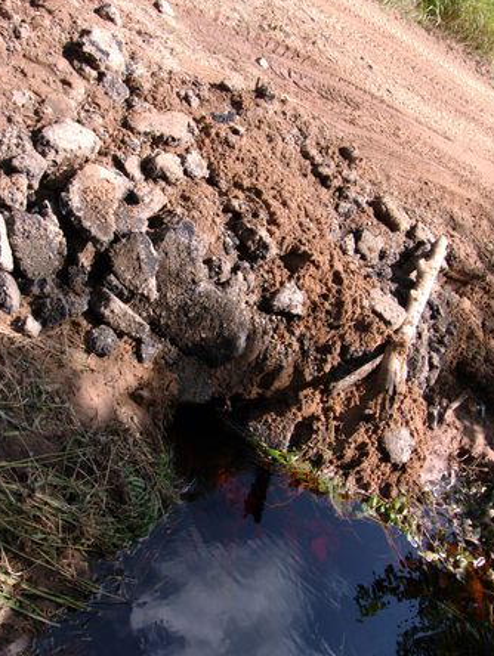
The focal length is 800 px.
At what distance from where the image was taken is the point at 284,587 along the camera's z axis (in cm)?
334

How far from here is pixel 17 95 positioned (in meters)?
3.53

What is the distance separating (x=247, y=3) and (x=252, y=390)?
9.59 feet

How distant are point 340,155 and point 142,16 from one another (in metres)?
1.36

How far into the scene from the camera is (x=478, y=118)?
634cm

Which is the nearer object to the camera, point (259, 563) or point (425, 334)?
point (259, 563)

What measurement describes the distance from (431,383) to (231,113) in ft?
5.80

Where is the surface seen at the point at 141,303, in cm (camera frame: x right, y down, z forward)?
(-45, -10, 341)

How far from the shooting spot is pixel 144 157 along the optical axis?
12.2ft

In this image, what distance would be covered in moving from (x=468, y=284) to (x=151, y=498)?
90.7 inches

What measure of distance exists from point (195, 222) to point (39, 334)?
90cm

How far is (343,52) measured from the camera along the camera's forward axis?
18.5 feet

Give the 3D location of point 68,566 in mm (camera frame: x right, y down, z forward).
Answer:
(-668, 895, 2946)

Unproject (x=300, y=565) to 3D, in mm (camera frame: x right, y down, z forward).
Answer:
(235, 1036, 3463)

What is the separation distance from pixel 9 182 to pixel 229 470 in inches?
63.3

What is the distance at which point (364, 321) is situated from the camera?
3.86 m

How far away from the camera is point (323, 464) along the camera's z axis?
3801 millimetres

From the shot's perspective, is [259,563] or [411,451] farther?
[411,451]

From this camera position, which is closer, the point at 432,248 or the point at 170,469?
the point at 170,469

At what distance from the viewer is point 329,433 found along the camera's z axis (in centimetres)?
379

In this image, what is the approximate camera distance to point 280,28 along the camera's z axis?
532 cm
